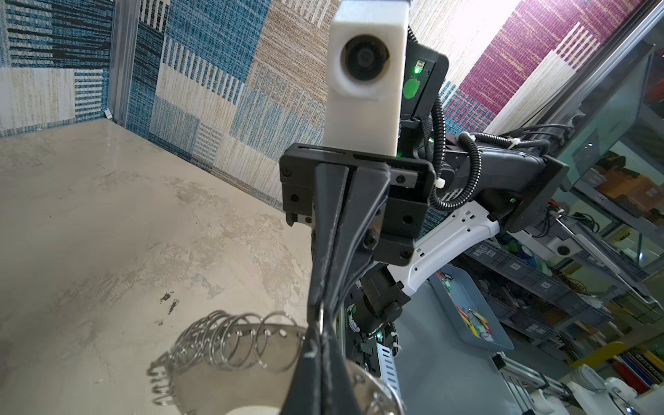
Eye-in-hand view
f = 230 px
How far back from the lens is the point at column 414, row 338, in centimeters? Approx. 57.5 cm.
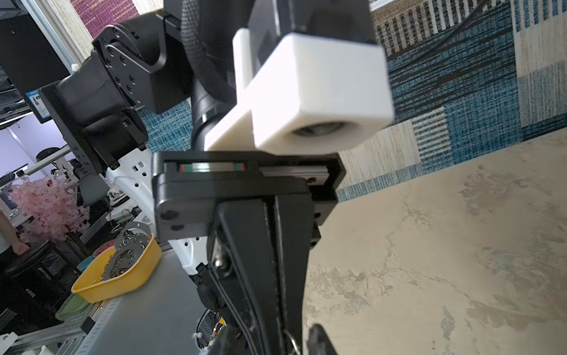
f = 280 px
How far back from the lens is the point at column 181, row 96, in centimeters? Approx. 22.2 cm.
